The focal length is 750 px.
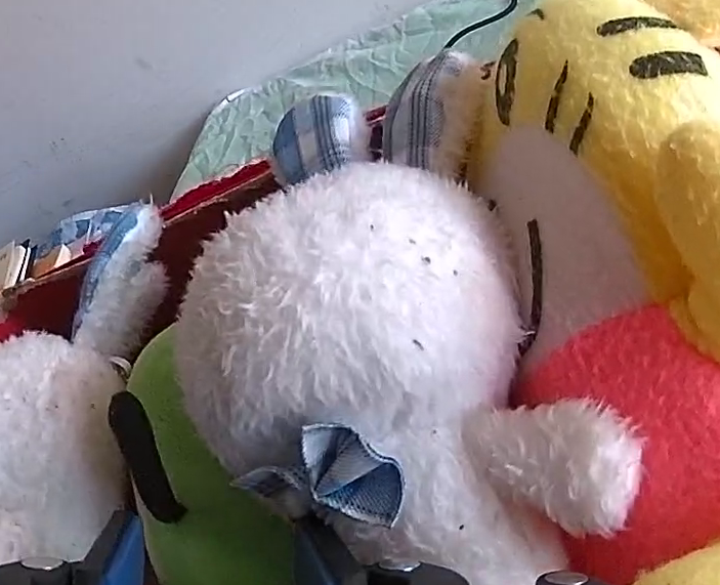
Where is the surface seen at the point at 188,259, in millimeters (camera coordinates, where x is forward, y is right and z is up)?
(284, -64, 13)

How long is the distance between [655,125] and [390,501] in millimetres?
85

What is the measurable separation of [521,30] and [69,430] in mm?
157

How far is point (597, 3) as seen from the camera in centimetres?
15.1

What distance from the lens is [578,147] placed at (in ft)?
0.479

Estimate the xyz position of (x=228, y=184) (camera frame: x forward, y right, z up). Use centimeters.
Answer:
(26.9, -4.6, 3.9)

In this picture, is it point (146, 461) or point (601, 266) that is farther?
point (146, 461)

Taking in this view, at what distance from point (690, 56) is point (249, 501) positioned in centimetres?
14.5

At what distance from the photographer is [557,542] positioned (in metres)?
0.132

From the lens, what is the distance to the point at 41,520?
0.602ft

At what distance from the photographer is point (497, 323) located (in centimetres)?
14.8

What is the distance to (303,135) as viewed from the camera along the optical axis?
0.215 m

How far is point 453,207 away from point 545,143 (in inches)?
0.96

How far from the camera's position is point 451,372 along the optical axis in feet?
0.464

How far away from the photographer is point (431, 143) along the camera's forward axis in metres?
0.192

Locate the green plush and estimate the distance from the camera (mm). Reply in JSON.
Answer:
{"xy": [215, 530], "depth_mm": 187}

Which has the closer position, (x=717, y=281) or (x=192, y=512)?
(x=717, y=281)

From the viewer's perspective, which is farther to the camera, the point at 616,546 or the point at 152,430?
the point at 152,430
